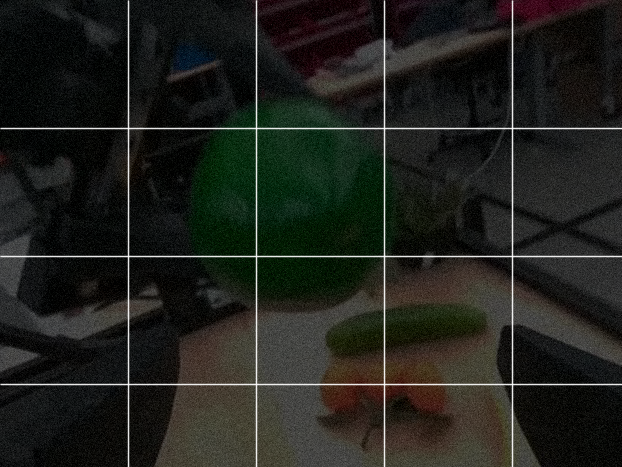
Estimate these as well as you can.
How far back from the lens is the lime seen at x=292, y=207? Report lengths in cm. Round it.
12
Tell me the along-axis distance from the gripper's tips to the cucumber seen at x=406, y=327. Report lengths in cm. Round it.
35
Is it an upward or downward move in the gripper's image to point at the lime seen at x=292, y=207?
up
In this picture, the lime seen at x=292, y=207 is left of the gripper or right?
left
